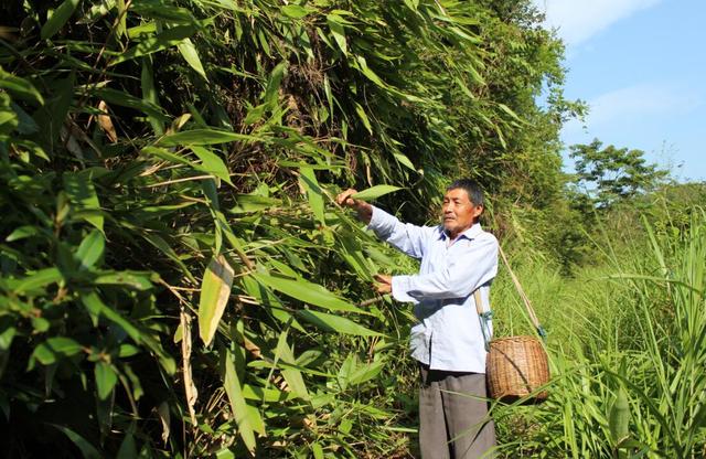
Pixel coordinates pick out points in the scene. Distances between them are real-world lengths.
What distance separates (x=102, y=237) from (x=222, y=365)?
75cm

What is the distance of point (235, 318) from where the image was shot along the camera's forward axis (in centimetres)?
222

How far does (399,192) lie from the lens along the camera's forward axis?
14.3 feet

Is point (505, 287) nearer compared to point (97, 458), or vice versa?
point (97, 458)

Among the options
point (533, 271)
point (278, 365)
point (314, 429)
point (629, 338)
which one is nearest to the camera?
point (278, 365)

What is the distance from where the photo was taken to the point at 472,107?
5109 mm

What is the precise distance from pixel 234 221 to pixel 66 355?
0.97 metres

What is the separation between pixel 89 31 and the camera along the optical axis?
2.28 metres

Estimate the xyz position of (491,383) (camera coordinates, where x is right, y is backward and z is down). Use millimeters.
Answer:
(641, -3137, 712)

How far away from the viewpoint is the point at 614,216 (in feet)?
14.3

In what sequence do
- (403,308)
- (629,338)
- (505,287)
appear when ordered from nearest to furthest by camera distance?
(629,338) < (403,308) < (505,287)

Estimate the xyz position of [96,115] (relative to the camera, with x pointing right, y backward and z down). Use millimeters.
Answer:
(-836, -2209, -372)

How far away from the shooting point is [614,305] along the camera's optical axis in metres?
3.76

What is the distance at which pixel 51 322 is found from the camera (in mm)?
1359

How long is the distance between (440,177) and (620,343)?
1.61 meters

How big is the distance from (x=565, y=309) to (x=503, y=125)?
2.15 meters

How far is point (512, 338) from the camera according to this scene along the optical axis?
10.0ft

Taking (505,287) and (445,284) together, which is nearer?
(445,284)

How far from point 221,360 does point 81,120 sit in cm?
96

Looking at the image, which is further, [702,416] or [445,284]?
[445,284]

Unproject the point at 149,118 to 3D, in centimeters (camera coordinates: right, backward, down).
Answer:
(-63, -211, -34)

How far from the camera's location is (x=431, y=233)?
346cm

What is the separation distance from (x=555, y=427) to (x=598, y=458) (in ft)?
1.05
